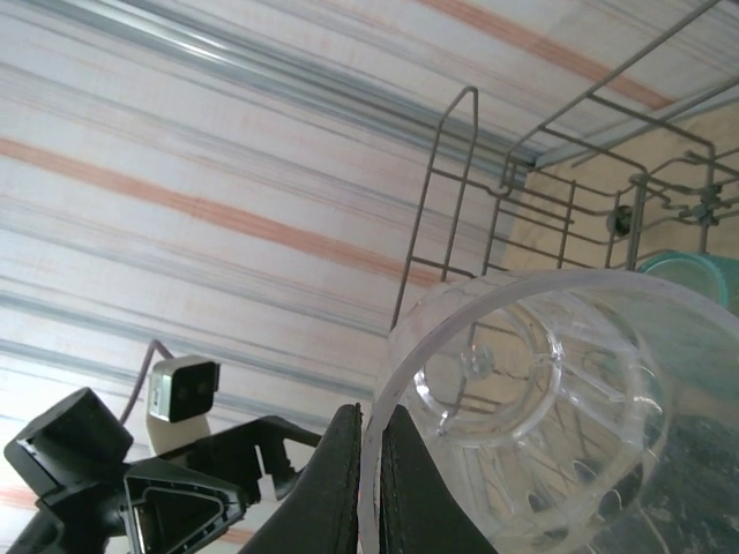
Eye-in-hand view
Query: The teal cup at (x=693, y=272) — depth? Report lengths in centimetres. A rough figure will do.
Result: Approximately 24cm
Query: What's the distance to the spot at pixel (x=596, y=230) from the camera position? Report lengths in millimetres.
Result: Approximately 556mm
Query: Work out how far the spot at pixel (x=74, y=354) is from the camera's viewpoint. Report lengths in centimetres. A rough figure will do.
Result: Approximately 72cm
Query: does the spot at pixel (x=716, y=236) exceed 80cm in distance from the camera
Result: No
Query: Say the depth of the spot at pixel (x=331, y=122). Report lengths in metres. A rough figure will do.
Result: Approximately 0.77m
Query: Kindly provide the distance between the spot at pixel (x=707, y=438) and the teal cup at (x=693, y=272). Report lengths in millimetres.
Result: Approximately 141mm
